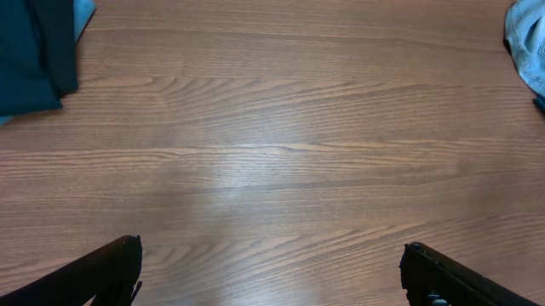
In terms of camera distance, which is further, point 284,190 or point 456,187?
point 456,187

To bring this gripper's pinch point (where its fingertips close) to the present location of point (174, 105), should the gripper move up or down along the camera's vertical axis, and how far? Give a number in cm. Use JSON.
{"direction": "up", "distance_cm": 11.5}

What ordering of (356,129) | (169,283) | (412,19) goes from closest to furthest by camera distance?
(169,283) → (356,129) → (412,19)

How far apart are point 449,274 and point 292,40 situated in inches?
20.61

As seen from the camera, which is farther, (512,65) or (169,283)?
(512,65)

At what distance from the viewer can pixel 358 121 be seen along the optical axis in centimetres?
53.9

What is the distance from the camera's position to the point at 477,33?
24.85 inches

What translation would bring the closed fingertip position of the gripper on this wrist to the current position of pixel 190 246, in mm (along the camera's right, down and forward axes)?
(-134, 117, 351)

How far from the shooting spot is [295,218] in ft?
1.60

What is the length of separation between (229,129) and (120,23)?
259 millimetres

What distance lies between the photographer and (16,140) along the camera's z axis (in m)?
0.41

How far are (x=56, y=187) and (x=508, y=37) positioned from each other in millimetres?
953

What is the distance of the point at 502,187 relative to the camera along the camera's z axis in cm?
59.2

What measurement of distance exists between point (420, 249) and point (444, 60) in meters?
0.66

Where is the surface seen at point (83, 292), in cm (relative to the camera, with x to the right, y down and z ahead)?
(-4.7, 3.5, 6.8)

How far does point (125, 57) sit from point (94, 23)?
0.08 metres

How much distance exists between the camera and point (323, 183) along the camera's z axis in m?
0.51

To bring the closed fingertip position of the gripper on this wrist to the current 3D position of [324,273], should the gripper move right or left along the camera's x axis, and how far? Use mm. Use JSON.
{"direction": "right", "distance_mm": 92}

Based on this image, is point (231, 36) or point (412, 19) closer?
point (231, 36)

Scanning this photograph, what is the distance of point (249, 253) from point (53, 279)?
426 mm

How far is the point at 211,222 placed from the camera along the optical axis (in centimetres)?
45.8

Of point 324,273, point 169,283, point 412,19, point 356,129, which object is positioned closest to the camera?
point 169,283

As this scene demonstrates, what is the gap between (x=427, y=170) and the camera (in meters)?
0.56

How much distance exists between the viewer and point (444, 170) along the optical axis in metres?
0.57

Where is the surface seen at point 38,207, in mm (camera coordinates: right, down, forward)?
(-351, 81, 409)

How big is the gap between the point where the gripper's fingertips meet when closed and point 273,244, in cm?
39.9

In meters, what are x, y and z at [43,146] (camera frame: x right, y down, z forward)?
(-0.354, -0.011, 0.421)
